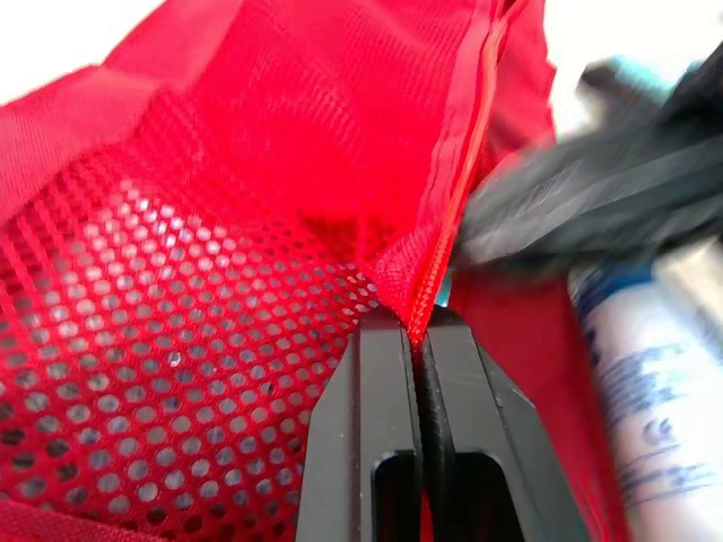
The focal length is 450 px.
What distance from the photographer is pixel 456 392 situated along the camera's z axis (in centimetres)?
6.4

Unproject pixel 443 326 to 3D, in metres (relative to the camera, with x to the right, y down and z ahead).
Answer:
(0.013, 0.009, 0.074)

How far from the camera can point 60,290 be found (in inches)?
3.63

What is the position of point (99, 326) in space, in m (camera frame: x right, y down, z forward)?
(-0.053, 0.011, 0.090)

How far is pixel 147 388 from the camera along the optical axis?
0.086 meters

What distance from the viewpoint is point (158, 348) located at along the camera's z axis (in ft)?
0.300

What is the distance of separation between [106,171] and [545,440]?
115mm

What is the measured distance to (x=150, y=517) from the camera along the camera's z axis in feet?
0.244

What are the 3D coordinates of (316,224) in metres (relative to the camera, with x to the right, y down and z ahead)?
(-0.013, -0.013, 0.121)

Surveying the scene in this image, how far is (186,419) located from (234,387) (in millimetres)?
11

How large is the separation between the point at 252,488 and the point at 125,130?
0.099 meters

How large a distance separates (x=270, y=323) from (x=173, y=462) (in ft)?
0.113

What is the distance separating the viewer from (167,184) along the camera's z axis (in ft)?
0.377

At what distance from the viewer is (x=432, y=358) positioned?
70mm

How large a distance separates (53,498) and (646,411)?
133 mm

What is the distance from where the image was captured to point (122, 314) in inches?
3.67

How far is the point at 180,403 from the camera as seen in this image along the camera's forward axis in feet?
0.282

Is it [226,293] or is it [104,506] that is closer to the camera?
[104,506]

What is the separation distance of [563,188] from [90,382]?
0.109 metres

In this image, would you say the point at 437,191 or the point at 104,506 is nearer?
the point at 104,506

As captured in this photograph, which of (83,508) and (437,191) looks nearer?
(83,508)
